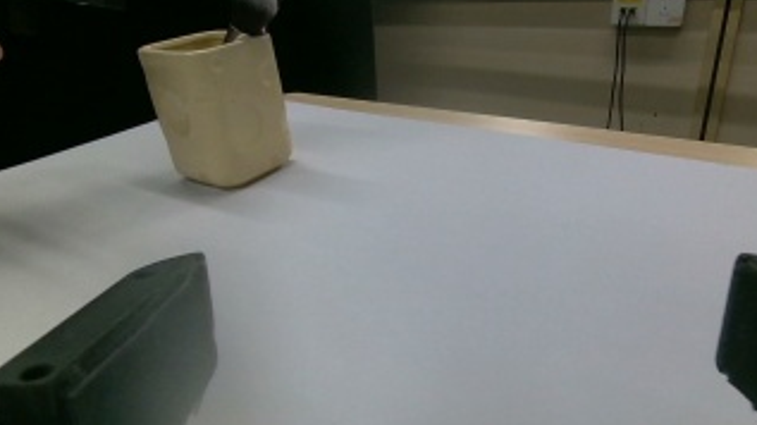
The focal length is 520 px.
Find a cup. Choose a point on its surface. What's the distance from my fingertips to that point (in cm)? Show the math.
Where the fingertips would meet: pixel (457, 266), depth ≈ 11.2 cm
Cup: pixel (211, 77), depth ≈ 37.0 cm
Ahead = object depth - fingertip depth = 37.0 - 11.2 = 25.8 cm
Right of the fingertips ≈ -15.6 cm
Down from the fingertips ≈ -11.9 cm
Total distance = √(ahead² + right² + down²) = √(25.8² + (-15.6)² + (-11.9)²) = 32.4 cm
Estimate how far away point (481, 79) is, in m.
1.614
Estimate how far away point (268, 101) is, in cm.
41.2
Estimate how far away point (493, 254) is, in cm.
30.3
